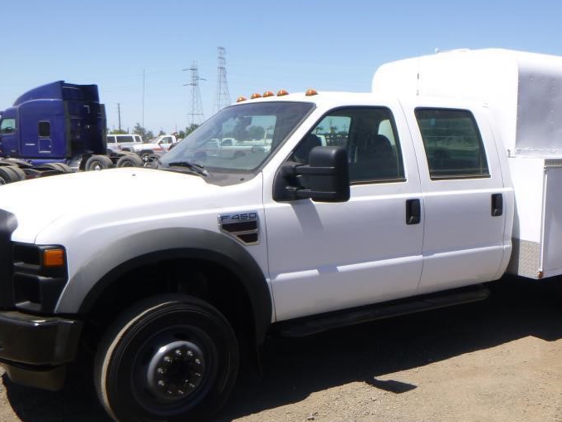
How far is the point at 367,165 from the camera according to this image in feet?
15.3

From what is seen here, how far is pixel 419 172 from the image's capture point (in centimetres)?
481

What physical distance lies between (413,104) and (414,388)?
2125 mm

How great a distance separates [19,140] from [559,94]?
655 inches

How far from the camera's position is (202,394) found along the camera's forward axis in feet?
13.0

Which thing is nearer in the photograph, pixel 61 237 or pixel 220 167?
pixel 61 237

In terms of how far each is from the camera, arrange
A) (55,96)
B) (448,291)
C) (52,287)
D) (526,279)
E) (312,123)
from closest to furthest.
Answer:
1. (52,287)
2. (312,123)
3. (448,291)
4. (526,279)
5. (55,96)

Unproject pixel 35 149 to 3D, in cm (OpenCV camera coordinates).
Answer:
(-694, -172, 1903)

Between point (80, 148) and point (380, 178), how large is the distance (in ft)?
51.8

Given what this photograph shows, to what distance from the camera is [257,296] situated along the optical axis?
160 inches

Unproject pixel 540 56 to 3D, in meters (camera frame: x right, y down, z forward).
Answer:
(2.26, -1.34, 5.65)

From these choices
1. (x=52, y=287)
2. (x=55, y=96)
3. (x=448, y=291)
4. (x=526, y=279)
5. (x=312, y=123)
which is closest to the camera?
(x=52, y=287)

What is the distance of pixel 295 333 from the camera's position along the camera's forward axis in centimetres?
428

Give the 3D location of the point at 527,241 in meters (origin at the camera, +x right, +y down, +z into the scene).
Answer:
(2.04, 0.25, 5.33)

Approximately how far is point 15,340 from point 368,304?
2.38 metres

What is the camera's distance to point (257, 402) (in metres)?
4.38

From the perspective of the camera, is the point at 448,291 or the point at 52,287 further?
the point at 448,291

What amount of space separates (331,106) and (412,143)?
0.71 m

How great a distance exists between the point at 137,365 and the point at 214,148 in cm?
174

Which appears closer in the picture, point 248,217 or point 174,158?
point 248,217

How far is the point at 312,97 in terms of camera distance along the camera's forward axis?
472cm

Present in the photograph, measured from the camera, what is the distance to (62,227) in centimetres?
356

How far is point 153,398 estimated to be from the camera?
381 cm
